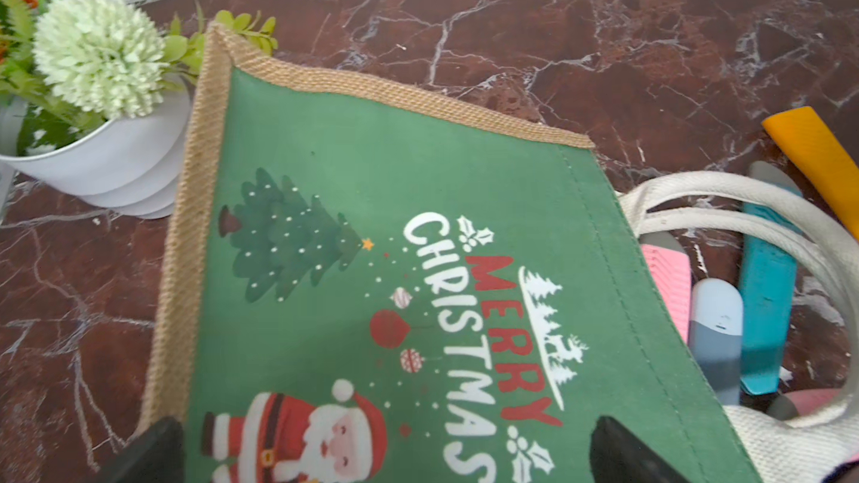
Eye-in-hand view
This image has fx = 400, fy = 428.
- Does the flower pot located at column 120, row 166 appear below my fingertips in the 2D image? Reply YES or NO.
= NO
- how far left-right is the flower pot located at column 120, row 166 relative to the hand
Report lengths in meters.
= left by 0.181
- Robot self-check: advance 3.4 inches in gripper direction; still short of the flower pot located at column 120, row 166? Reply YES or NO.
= YES
